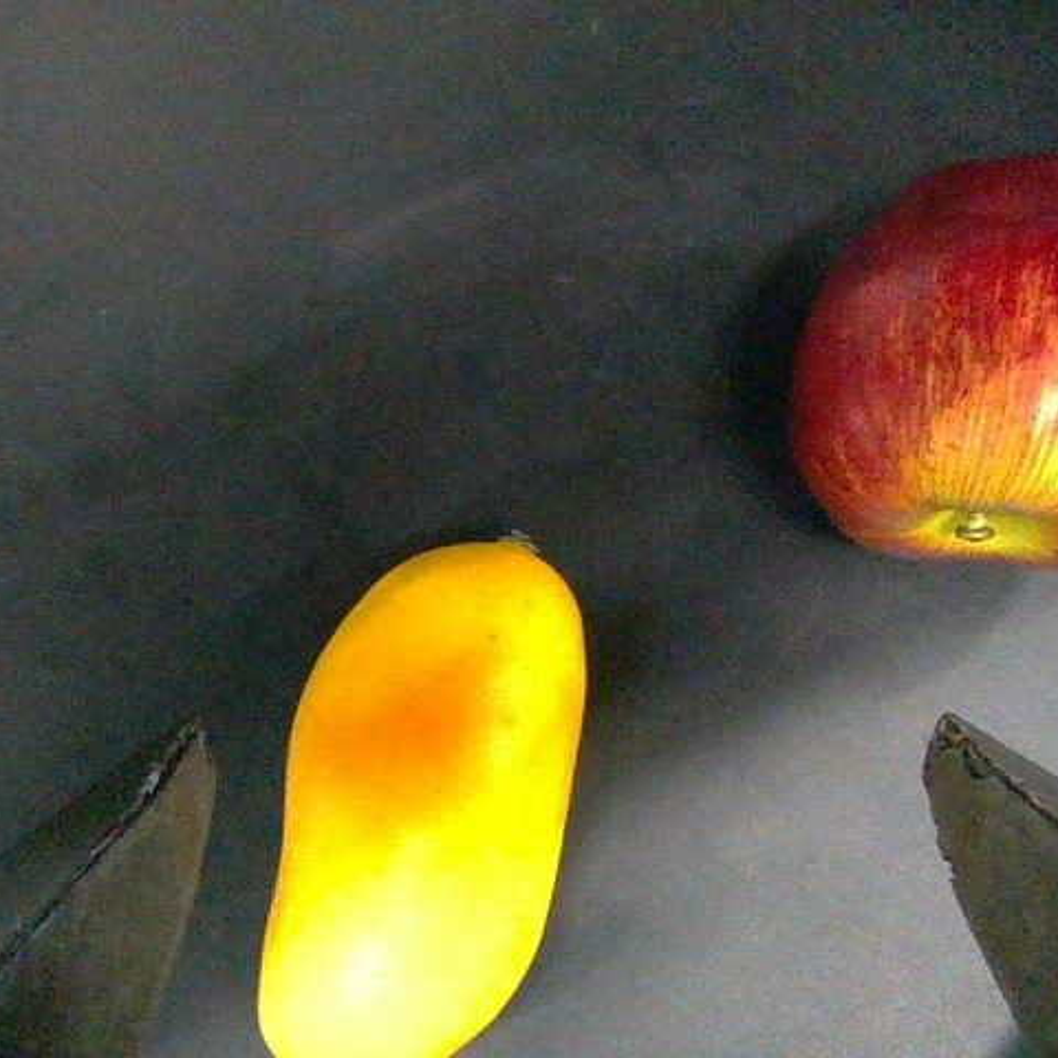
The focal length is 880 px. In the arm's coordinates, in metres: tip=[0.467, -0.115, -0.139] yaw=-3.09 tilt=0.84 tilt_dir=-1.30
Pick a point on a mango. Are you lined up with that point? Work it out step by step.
Mango: pixel (439, 717)
Spot straight below the gripper: (621, 772)
Offset right in the image ≈ -0.031 m
Offset up in the image ≈ 0.009 m
Image right, in the arm's axes = (cos(yaw), sin(yaw)) = (cos(-3.09), sin(-3.09)) = (-0.999, -0.052)
Image up, in the arm's axes = (-sin(yaw), cos(yaw)) = (0.052, -0.999)
Move = offset right * image right + offset up * image up = -0.031 * (-0.999, -0.052) + 0.009 * (0.052, -0.999) = (0.031, -0.007) m
New position = tip + move = (0.467, -0.115) + (0.031, -0.007) = (0.498, -0.122) m
Distance to move = sqrt(0.031^2 + (-0.007)^2) = 0.032 m
Lined up (within 0.02 m)? 0.032 >= 0.02, so no
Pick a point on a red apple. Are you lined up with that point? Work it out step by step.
Red apple: pixel (988, 391)
Spot straight below the gripper: (621, 772)
Offset right in the image ≈ 0.069 m
Offset up in the image ≈ 0.062 m
Image right, in the arm's axes = (cos(yaw), sin(yaw)) = (cos(-3.09), sin(-3.09)) = (-0.999, -0.052)
Image up, in the arm's axes = (-sin(yaw), cos(yaw)) = (0.052, -0.999)
Move = offset right * image right + offset up * image up = 0.069 * (-0.999, -0.052) + 0.062 * (0.052, -0.999) = (-0.066, -0.066) m
New position = tip + move = (0.467, -0.115) + (-0.066, -0.066) = (0.401, -0.181) m
Distance to move = sqrt((-0.066)^2 + (-0.066)^2) = 0.093 m
Lined up (within 0.02 m)? 0.093 >= 0.02, so no
